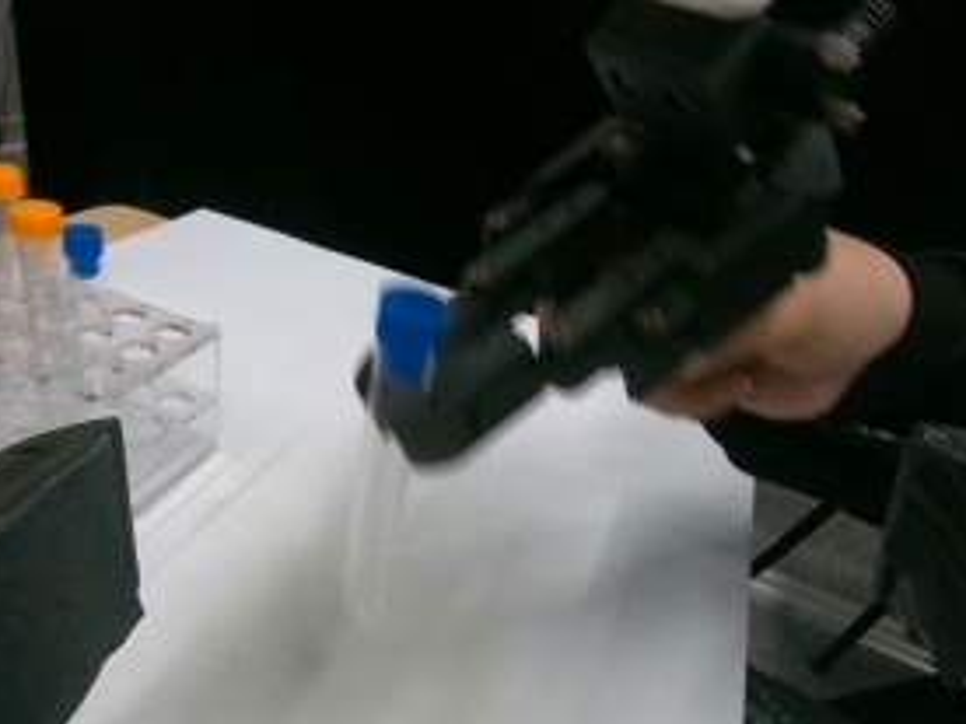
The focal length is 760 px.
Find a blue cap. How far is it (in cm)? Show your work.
Pixel: (411, 306)
Edge pixels: (403, 382), (416, 289)
Span in the image = √((416 − 403)² + (382 − 289)²) = 94 px
Real span ≈ 2.3 cm
Distance = focal length × real span ÷ span in the image = 760 × 2.3 ÷ 94 = 18.6 cm
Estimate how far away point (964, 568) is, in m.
0.076
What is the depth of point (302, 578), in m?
0.334
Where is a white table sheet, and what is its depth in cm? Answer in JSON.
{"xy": [523, 711], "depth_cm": 29.6}
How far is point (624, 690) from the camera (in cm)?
31.4
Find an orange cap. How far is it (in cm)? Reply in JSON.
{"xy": [33, 215], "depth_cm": 31.2}
